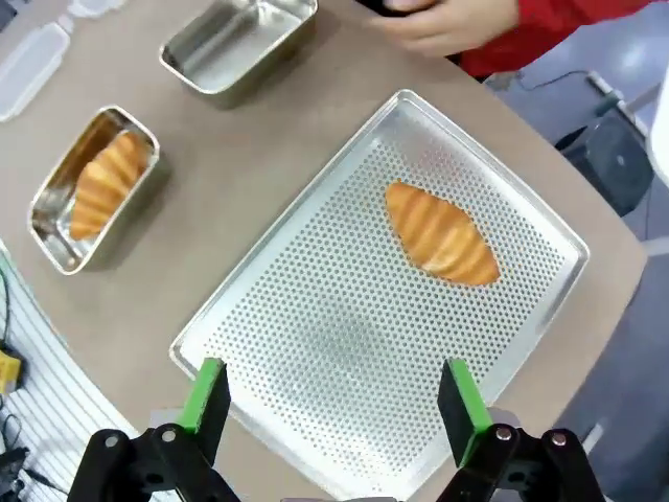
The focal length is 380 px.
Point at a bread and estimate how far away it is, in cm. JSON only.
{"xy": [442, 241], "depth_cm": 35.6}
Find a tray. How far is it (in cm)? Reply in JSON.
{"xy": [336, 335], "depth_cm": 39.1}
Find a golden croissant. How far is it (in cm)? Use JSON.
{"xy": [108, 178], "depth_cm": 36.9}
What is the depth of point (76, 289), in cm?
39.8
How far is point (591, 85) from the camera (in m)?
1.394
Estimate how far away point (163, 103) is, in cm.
42.6
